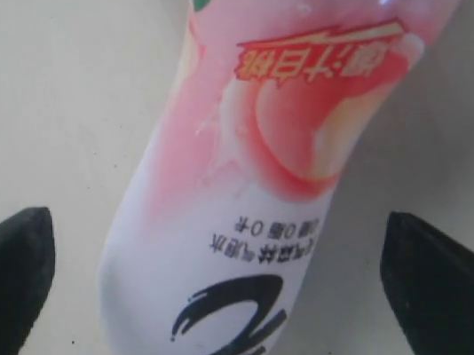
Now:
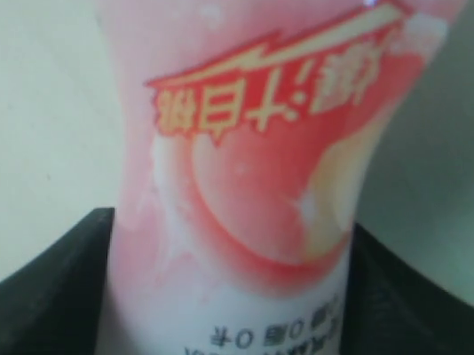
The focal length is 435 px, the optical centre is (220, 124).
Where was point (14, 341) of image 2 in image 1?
on the gripper
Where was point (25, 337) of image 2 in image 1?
on the gripper
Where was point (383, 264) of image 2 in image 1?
on the gripper
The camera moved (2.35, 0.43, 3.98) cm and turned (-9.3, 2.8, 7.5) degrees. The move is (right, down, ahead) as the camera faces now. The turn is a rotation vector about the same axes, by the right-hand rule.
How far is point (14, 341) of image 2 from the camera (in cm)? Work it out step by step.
Match in image 1: it moves with the camera, so can't triangulate
Estimated depth ≈ 6.0 cm
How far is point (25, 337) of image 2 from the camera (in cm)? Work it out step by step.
Match in image 1: it moves with the camera, so can't triangulate
Estimated depth ≈ 6.2 cm
